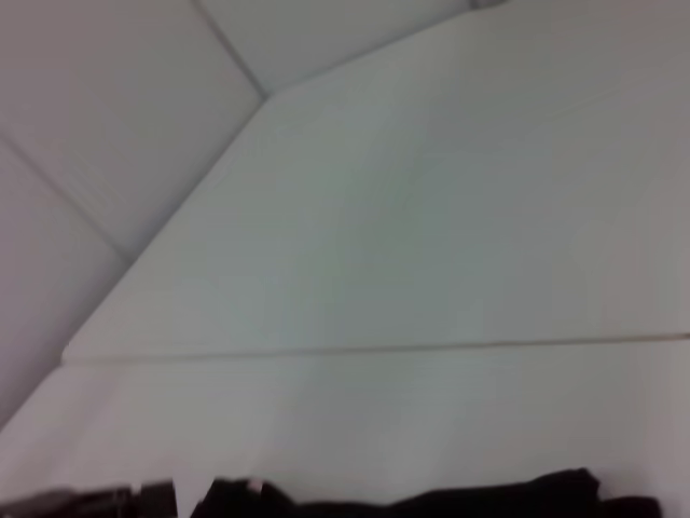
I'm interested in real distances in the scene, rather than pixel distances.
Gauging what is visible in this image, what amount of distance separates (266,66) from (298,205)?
1.311 feet

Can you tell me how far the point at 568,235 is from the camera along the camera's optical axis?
17.77 inches

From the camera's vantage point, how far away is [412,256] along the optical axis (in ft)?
1.763

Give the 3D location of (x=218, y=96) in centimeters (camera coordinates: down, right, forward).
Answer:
(-25.8, -21.0, 103.3)

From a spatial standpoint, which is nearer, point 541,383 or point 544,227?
point 541,383

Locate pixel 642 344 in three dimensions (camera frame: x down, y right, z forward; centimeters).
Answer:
(4.5, 15.6, 35.5)

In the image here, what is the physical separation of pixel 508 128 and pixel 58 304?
0.587m

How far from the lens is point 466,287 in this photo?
470 mm

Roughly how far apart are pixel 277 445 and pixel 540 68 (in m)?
0.452

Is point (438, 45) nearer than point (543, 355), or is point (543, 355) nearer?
point (543, 355)

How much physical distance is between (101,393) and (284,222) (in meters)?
0.255

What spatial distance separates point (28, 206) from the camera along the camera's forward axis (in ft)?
2.642

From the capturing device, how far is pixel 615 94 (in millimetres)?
552

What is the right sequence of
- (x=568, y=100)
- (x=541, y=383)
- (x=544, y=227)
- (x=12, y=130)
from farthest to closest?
(x=12, y=130)
(x=568, y=100)
(x=544, y=227)
(x=541, y=383)

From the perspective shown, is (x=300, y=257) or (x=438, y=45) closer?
(x=300, y=257)

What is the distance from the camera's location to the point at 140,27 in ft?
3.049

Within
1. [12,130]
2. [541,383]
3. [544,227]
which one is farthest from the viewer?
[12,130]

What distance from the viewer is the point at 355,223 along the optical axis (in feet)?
2.075

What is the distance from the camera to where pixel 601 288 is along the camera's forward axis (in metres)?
0.400

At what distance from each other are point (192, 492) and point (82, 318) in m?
0.461

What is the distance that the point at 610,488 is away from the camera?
1.003 ft

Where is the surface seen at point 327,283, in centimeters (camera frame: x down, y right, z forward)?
(2.0, -2.2, 57.8)

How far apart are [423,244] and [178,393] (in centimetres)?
25.1
